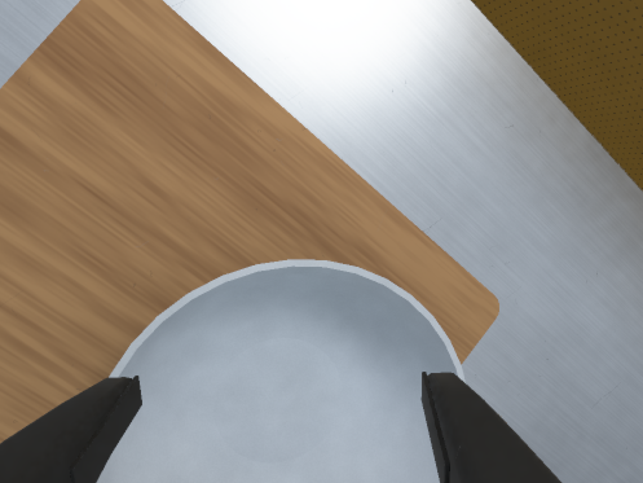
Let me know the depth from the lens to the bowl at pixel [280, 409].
Around 282 mm.
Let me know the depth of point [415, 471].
Around 272 mm.
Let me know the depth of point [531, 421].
Around 325 mm.
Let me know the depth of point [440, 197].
Around 291 mm.
